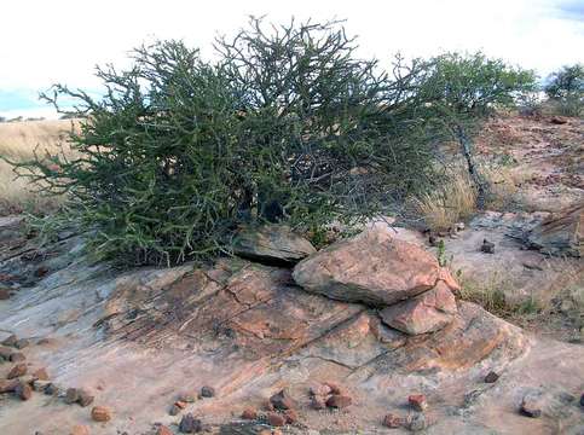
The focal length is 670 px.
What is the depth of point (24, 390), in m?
4.297
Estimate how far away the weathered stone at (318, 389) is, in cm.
428.5
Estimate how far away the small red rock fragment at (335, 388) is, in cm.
428.9
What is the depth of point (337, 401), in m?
4.133
